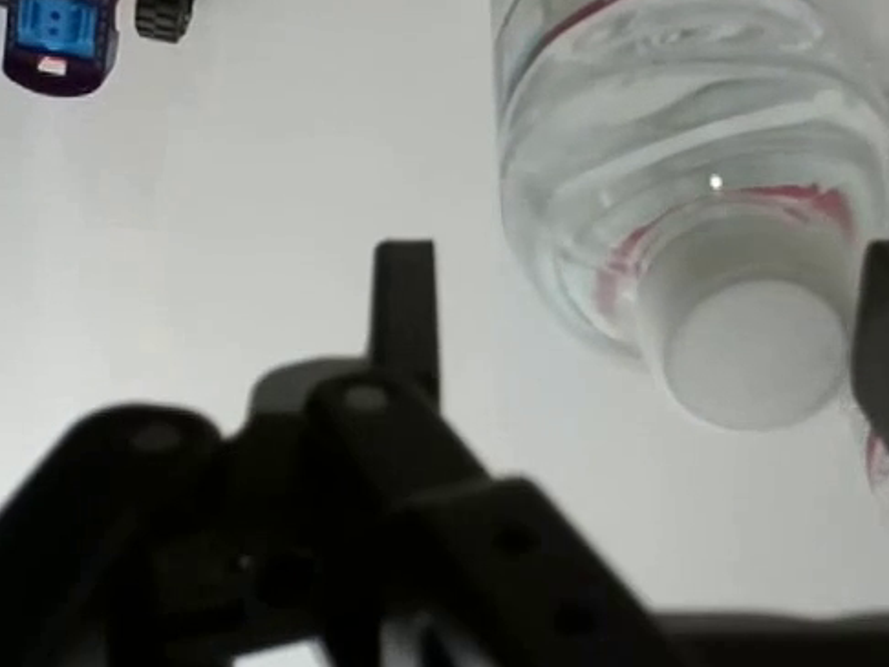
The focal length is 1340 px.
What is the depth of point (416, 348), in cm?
13.6
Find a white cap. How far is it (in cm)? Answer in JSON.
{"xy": [747, 284], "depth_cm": 18.2}
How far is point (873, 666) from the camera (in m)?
0.09
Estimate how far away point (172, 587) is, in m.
0.11
